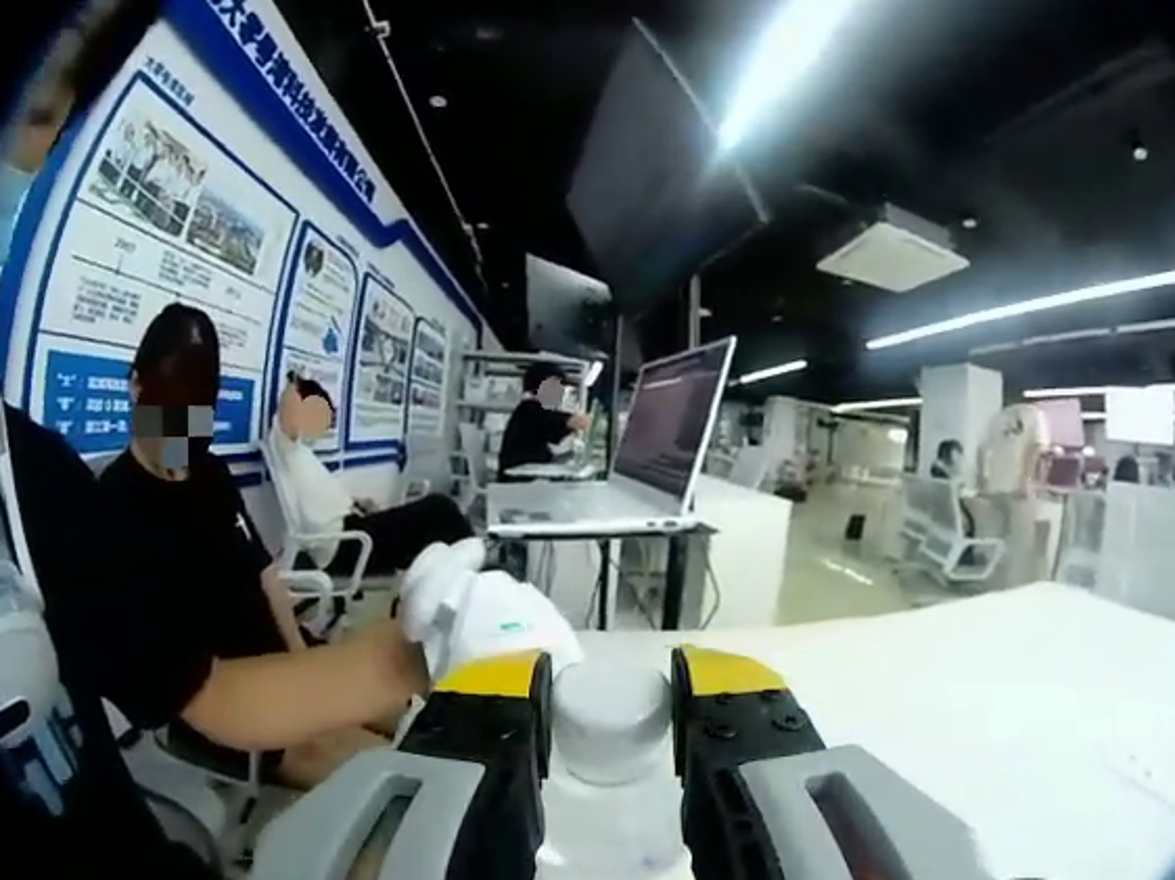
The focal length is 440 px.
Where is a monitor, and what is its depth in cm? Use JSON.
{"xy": [676, 404], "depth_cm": 65.9}
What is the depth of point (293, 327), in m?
1.568
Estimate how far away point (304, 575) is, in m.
0.903
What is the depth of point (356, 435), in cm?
238.0
